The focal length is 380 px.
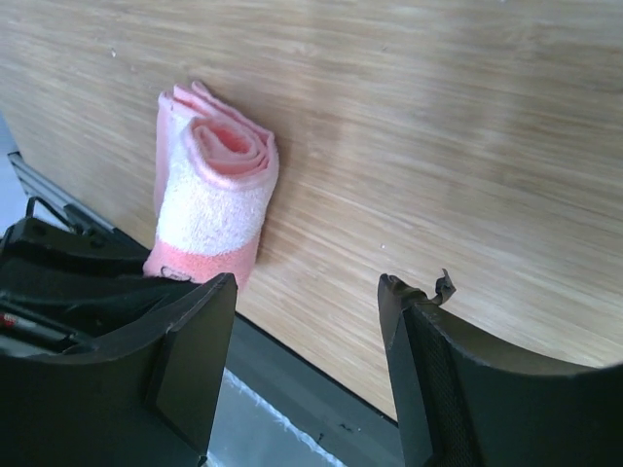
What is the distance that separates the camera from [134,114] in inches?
12.25

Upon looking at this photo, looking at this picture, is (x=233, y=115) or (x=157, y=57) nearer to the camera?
(x=233, y=115)

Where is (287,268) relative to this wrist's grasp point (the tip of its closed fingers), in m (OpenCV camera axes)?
(-0.015, 0.007, 0.125)

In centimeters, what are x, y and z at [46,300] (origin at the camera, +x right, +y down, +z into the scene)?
(-14.4, 3.6, 20.4)

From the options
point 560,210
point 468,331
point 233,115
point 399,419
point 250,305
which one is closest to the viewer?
point 468,331

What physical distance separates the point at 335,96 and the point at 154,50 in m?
0.15

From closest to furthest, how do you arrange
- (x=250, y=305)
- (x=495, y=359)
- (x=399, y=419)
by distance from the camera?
(x=495, y=359) → (x=399, y=419) → (x=250, y=305)

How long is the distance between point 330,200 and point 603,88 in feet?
0.43

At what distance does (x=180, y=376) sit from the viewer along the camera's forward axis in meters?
0.09

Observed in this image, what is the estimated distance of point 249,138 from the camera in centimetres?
21.2

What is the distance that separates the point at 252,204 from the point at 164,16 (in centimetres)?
13.3

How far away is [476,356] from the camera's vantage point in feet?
0.22

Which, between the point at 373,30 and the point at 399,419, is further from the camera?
the point at 373,30

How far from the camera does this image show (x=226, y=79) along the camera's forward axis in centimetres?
22.5

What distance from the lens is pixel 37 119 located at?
18.34 inches

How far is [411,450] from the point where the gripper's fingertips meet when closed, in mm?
69

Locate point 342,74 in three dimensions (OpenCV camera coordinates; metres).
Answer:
(0.013, -0.073, 0.175)

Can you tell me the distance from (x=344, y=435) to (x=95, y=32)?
1.272 feet

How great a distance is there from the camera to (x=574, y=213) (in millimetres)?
140

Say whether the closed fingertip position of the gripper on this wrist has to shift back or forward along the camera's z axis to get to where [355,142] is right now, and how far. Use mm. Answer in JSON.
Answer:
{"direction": "forward", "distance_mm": 38}

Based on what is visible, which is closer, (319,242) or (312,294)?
(319,242)

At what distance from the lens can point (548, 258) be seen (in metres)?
0.15

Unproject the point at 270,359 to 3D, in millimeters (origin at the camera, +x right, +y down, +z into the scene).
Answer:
(-40, 119, 359)

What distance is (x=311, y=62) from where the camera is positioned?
0.598ft

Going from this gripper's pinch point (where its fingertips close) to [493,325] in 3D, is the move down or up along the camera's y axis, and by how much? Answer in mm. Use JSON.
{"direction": "down", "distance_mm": 27}

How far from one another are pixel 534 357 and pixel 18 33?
51.4 centimetres

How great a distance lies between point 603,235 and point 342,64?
0.413ft
